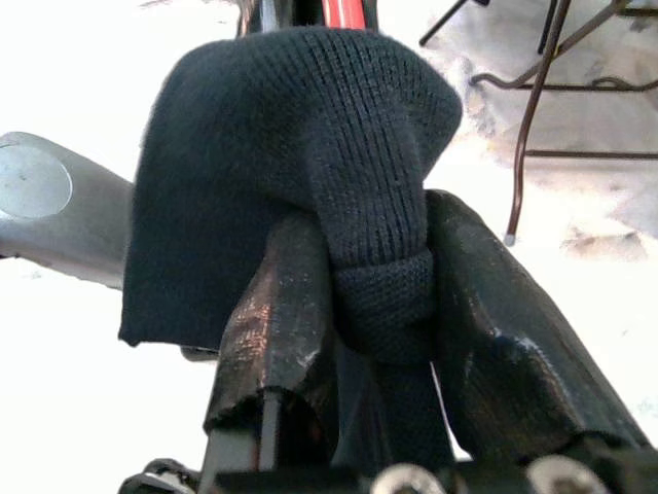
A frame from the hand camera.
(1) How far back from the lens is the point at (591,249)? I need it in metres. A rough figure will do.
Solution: It's 0.93m away.
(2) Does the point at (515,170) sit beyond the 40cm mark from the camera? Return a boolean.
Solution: true
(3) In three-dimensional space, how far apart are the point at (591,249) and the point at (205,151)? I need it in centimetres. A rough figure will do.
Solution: Around 105cm.
